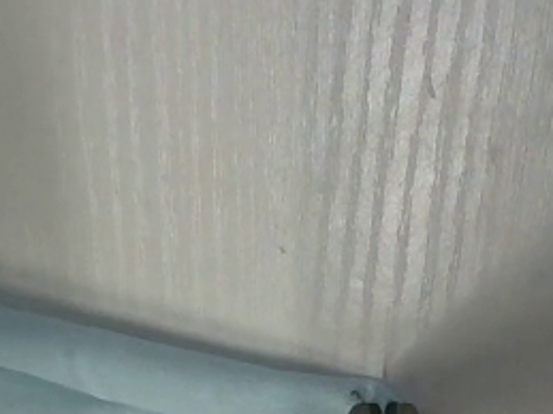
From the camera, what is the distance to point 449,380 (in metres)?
0.138

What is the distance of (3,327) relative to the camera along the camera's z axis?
18.4cm

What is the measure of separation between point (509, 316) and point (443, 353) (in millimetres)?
14

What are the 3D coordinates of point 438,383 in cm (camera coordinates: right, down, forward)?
(2.8, 3.0, 13.9)

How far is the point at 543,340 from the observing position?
128mm

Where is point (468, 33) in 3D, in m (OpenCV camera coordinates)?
(0.028, -0.025, 0.120)

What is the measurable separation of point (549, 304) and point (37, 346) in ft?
0.355

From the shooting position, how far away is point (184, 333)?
6.44 inches

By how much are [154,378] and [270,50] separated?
2.79 inches

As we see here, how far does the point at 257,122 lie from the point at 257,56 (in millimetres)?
11

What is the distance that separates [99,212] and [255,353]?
40 mm

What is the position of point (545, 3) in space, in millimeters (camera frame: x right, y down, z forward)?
(37, -28, 114)

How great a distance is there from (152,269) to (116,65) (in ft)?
0.123

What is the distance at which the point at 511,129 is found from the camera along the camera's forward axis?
12.1 centimetres

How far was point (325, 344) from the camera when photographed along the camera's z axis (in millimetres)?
148

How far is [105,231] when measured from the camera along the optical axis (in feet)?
0.540

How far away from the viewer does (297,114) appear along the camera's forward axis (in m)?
0.137

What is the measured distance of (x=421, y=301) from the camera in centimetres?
13.6
